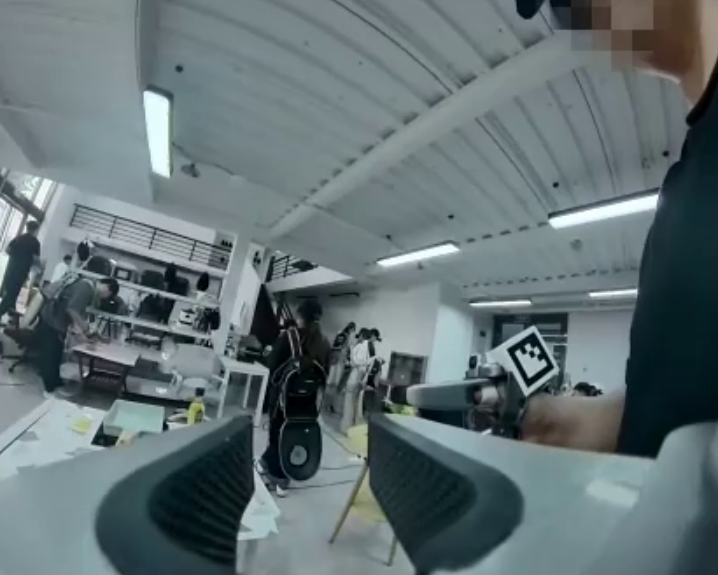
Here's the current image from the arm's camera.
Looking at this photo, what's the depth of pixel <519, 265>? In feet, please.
13.4ft
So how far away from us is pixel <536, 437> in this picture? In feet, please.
0.9ft
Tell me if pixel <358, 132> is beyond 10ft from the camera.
no
